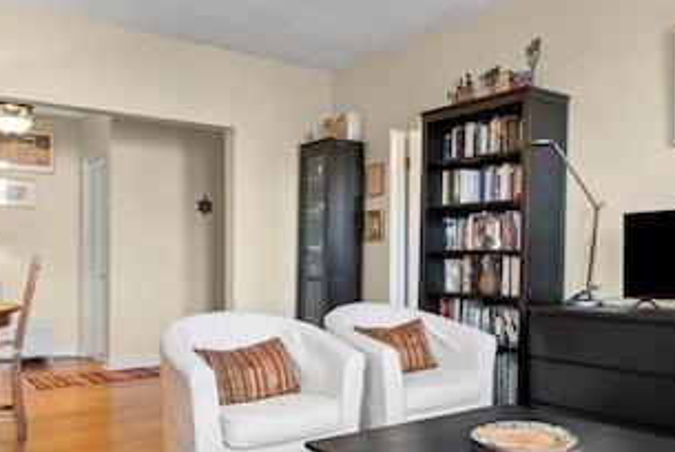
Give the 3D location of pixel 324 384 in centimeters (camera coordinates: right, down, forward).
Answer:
(-5, 72, 305)

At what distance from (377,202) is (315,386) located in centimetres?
261

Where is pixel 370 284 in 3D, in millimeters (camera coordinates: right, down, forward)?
(281, 485, 5487)

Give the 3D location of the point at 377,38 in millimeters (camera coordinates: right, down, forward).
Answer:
(317, -1420, 5238)

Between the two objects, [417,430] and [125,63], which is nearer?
[417,430]

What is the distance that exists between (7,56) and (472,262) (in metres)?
3.34

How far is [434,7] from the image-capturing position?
15.1 ft

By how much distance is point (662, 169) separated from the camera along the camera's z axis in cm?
352

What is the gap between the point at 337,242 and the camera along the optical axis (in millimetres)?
5479

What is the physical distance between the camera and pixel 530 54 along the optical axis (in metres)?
4.22

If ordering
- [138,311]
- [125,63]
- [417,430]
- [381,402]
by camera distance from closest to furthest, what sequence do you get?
[417,430] < [381,402] < [125,63] < [138,311]

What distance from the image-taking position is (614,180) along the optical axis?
12.3ft

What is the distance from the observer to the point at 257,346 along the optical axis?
3.12 m

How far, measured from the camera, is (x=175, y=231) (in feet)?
23.3

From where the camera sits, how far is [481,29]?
15.3 ft

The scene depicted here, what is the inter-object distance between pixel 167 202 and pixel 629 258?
4.85 m

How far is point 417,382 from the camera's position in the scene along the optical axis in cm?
335

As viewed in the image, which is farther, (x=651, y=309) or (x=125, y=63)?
(x=125, y=63)

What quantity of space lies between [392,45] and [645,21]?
2.17m

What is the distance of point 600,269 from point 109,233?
4.79 meters

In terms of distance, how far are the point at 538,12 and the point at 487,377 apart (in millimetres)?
2320

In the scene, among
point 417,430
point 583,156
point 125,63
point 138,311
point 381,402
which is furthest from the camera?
point 138,311
